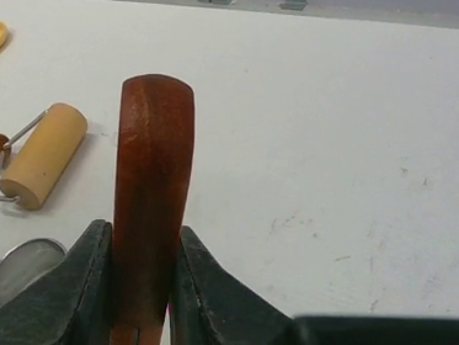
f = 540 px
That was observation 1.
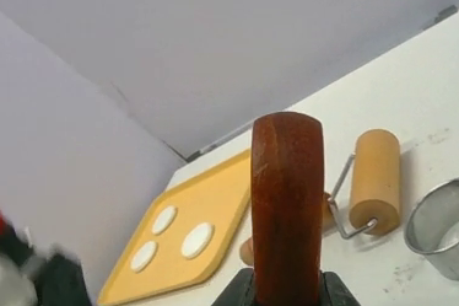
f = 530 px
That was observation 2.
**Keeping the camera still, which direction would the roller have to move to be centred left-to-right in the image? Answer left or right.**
left

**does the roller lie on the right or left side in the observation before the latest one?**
left

